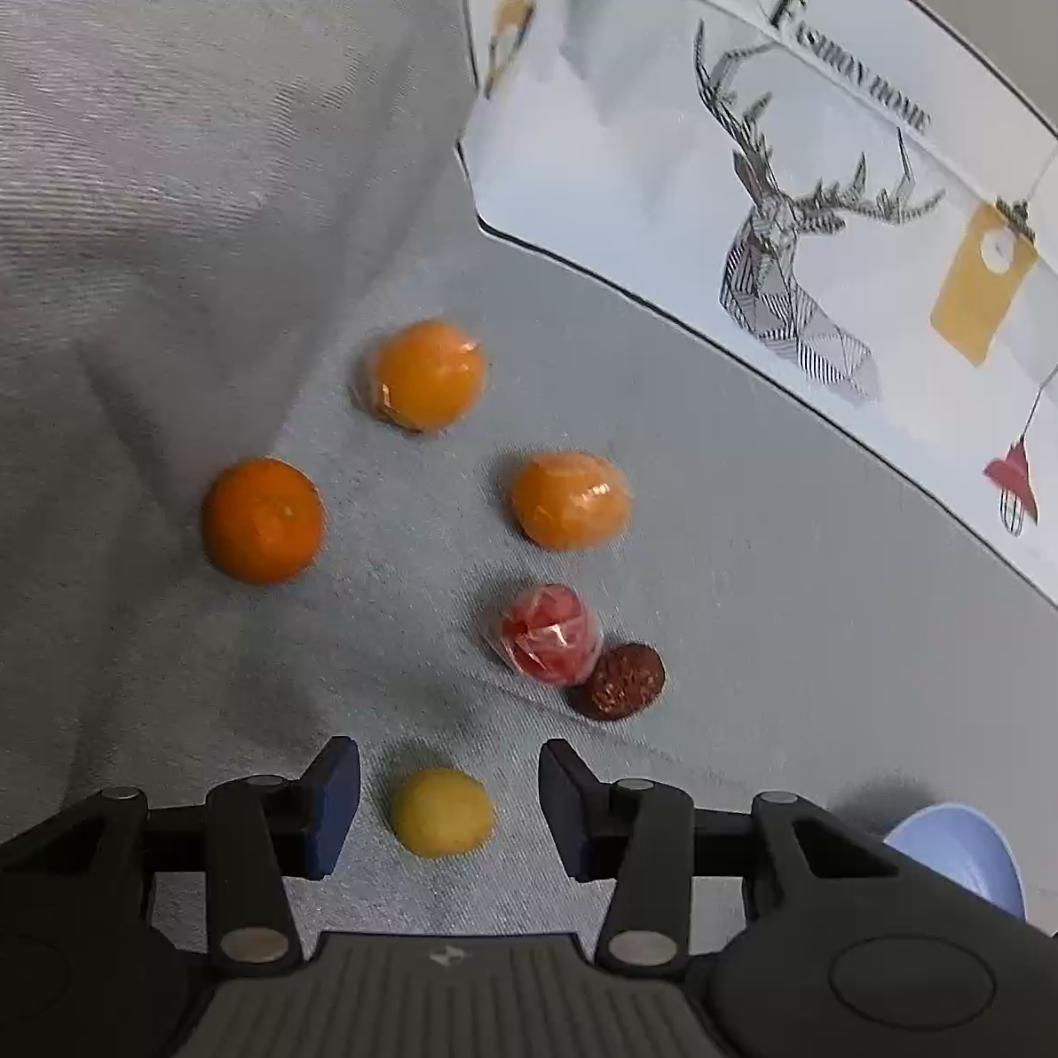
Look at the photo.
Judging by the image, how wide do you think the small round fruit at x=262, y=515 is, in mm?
36 mm
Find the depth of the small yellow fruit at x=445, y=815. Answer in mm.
174 mm
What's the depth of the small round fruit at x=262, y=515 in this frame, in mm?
183 mm
